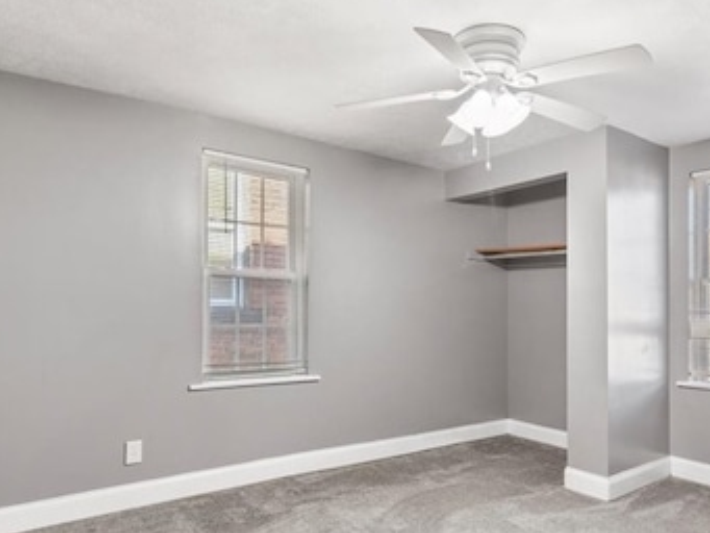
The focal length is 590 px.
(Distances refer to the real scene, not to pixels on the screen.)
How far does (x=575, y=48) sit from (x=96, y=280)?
9.50 feet

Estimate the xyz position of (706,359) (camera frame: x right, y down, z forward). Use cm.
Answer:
(255, 67, 405)

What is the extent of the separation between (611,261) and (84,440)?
11.3 ft

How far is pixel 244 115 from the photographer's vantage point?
13.2ft

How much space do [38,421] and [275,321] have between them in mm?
1584

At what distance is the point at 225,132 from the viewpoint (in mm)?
4139

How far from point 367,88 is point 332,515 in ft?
8.15

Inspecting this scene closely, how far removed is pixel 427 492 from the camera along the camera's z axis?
12.8 feet

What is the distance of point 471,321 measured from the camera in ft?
17.7

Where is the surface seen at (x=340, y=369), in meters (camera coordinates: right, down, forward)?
(-0.10, 0.80, 4.59)

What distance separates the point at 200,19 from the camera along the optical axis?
269 cm

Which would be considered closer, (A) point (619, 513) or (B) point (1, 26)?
(B) point (1, 26)

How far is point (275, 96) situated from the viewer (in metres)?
3.62

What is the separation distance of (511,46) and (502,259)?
310 centimetres

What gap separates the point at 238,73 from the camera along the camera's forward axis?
3.30 metres

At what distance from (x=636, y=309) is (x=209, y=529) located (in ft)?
10.1

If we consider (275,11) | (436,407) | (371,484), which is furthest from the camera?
(436,407)

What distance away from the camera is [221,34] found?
2.83 meters

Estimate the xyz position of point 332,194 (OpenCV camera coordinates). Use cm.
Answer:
(-16, -54, 461)

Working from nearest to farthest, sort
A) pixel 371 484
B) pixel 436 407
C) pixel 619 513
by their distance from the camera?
1. pixel 619 513
2. pixel 371 484
3. pixel 436 407

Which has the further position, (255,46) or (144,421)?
(144,421)

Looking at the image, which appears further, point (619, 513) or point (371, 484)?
point (371, 484)

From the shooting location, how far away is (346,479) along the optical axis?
4171 millimetres
